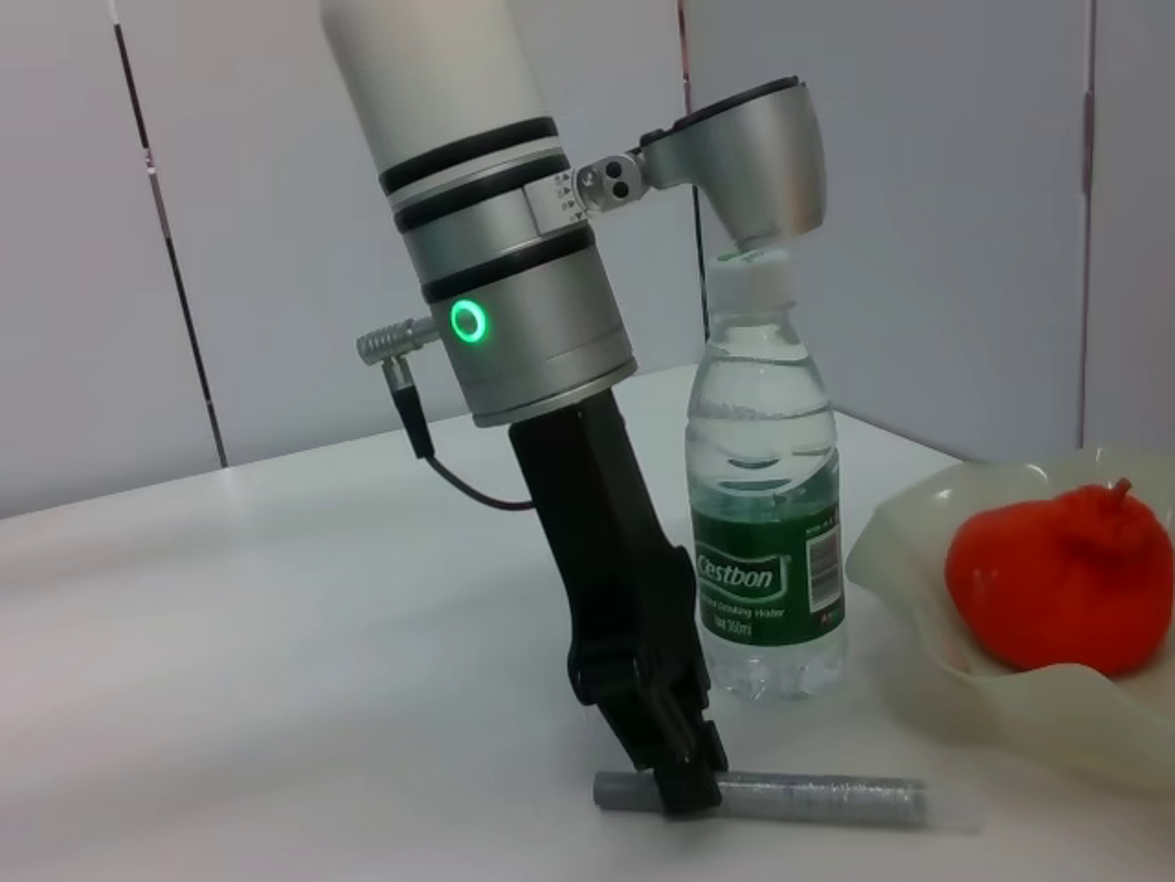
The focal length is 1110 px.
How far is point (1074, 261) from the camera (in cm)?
56.5
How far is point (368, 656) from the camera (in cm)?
53.1
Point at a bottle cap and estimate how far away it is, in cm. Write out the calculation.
Location: (753, 280)
Edges: (707, 285), (788, 278)
Size in the image = sqrt((788 - 707)^2 + (285 - 278)^2) = 81 px
True size ≈ 3.0 cm
Depth = focal length * true size / size in the image = 1110 * 3.0 / 81 = 41.1 cm
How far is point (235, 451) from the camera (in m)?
0.851
